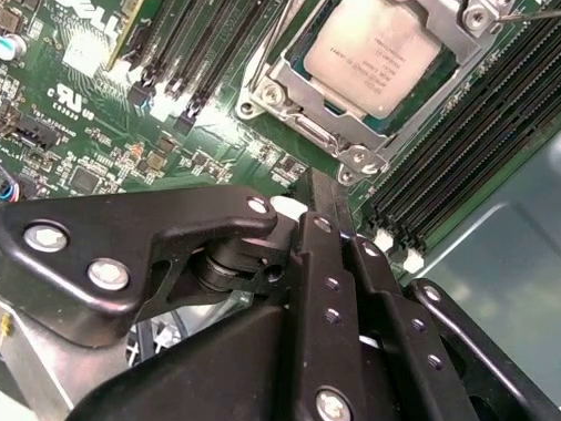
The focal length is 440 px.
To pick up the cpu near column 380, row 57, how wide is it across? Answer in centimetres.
4.4
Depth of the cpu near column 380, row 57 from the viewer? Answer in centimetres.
17.1
